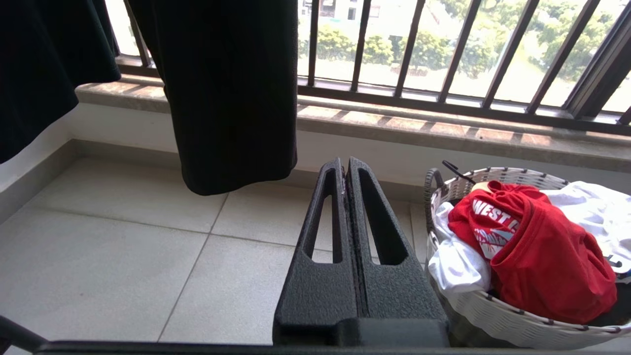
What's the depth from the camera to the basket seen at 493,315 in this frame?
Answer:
It's about 49.2 centimetres away.
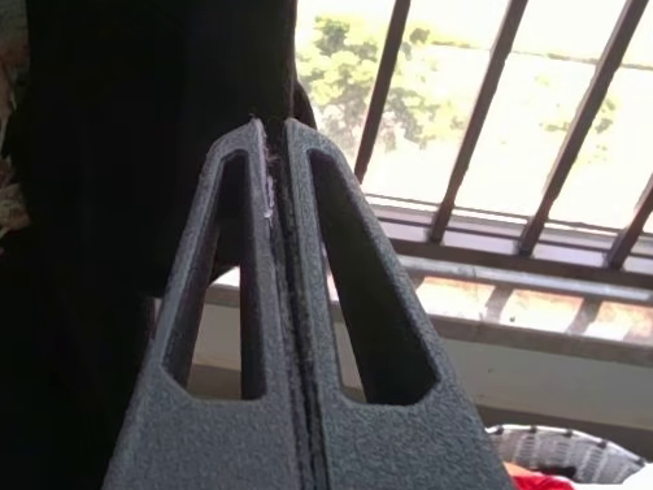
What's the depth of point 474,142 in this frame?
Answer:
It's about 109.9 centimetres away.
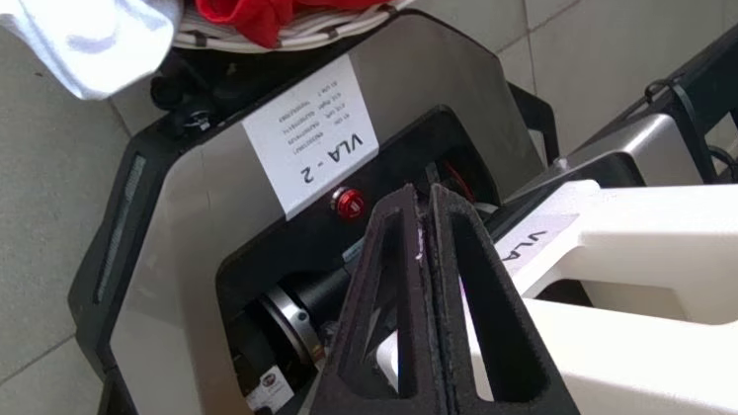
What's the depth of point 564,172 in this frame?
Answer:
It's about 46.4 centimetres away.
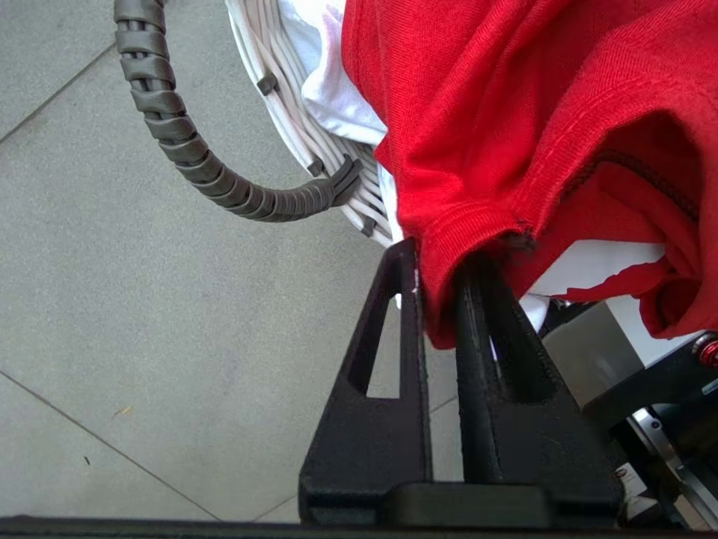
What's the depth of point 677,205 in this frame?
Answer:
It's about 14.5 centimetres away.
